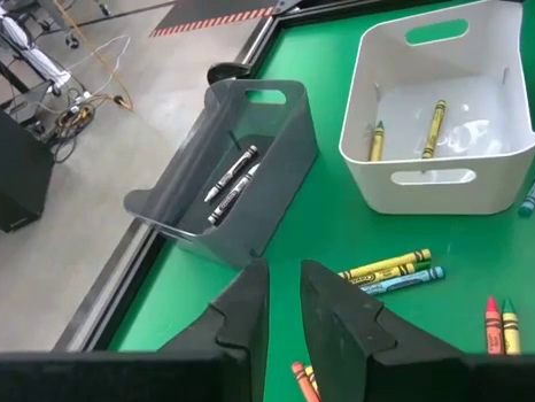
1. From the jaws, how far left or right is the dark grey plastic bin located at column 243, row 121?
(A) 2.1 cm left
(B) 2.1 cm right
(A)
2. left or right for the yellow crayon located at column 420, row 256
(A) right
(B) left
(A)
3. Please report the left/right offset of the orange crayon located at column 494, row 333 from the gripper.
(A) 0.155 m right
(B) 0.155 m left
(A)
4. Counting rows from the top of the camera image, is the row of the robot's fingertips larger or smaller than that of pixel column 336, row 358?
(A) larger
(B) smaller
(B)
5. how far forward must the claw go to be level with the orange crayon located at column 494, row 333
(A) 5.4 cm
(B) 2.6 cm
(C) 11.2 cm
(C)
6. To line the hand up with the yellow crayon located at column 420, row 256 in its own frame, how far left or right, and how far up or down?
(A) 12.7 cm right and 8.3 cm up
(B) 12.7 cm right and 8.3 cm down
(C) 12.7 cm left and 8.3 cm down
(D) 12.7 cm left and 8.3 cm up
(B)
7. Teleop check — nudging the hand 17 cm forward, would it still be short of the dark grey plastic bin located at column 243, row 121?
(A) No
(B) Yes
(B)
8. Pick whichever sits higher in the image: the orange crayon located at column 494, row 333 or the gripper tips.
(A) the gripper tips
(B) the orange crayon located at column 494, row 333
(A)
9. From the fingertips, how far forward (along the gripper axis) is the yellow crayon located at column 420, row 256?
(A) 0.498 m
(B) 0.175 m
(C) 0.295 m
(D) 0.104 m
(B)
